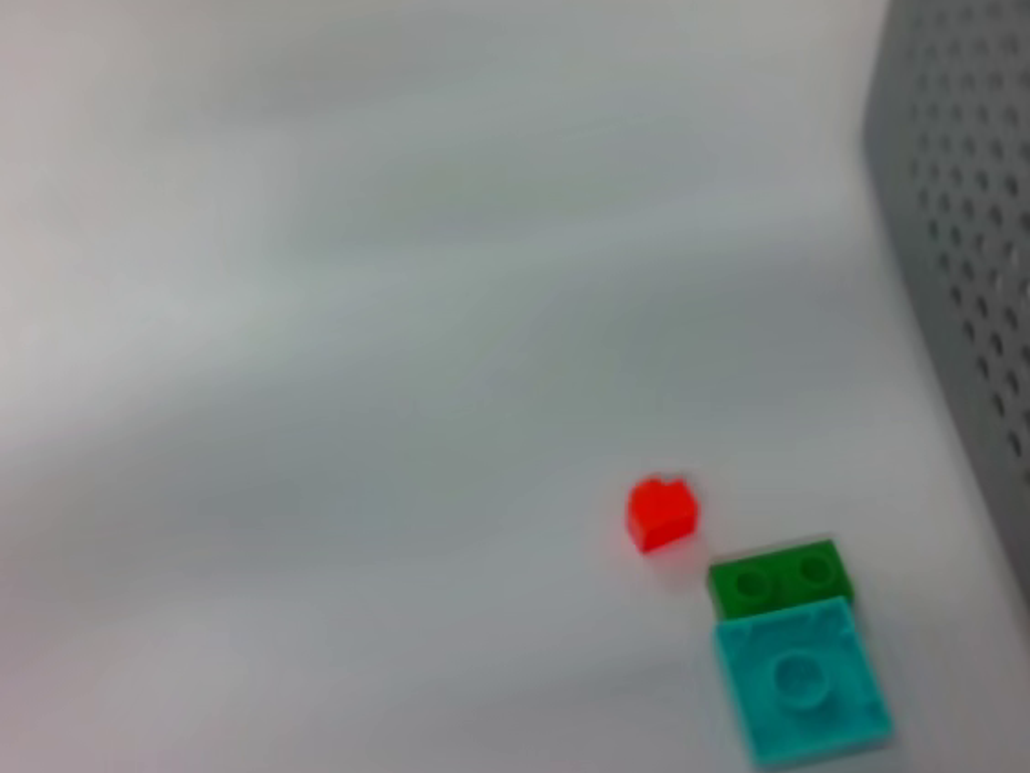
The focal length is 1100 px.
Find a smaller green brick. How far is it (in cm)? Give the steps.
Pixel: (778, 578)
Opposite edges: (711, 589), (844, 569)
Apparent span = sqrt((844 - 711)**2 + (589 - 569)**2) = 134 px
True span ~ 3.2 cm
Depth = focal length * true span / apparent span = 1100 * 3.2 / 134 = 26.3 cm
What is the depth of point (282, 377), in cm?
33.4
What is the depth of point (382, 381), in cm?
32.8
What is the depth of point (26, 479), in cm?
32.6
